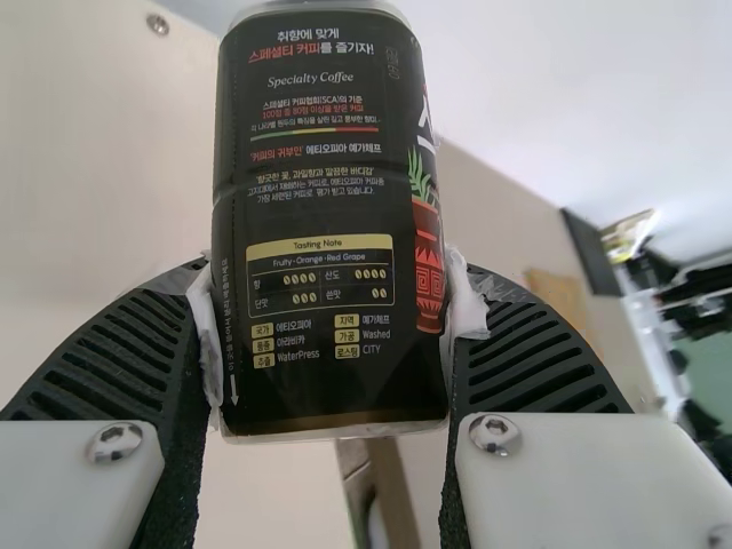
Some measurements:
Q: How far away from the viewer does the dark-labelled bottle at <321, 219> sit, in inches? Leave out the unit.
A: 3.8
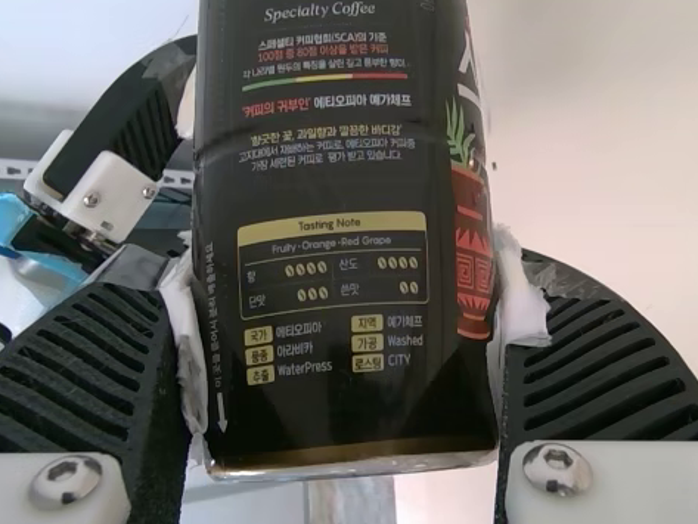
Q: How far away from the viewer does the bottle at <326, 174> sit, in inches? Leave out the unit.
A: 3.9
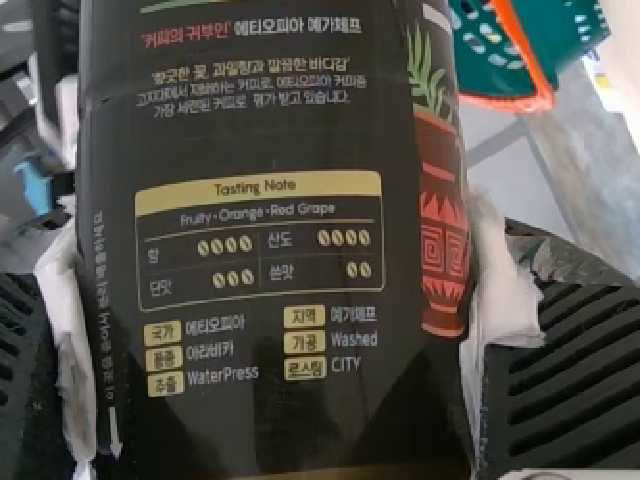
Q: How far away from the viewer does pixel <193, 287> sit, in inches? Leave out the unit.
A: 3.8
